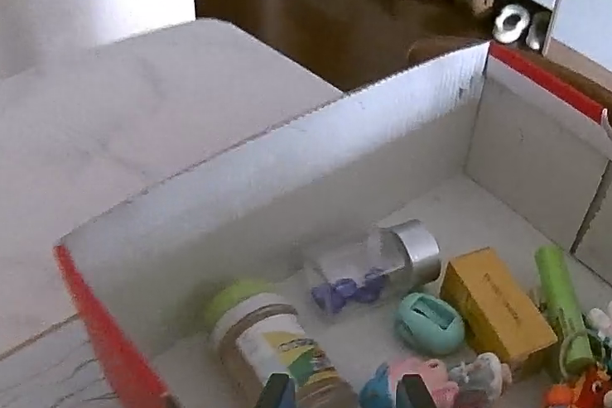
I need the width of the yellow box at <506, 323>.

The width of the yellow box at <506, 323> is 3.8 cm.

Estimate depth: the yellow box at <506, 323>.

The range from the camera to the yellow box at <506, 323> is 31.2 cm.

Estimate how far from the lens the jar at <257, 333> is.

The jar at <257, 333> appears at a camera distance of 28.3 cm.

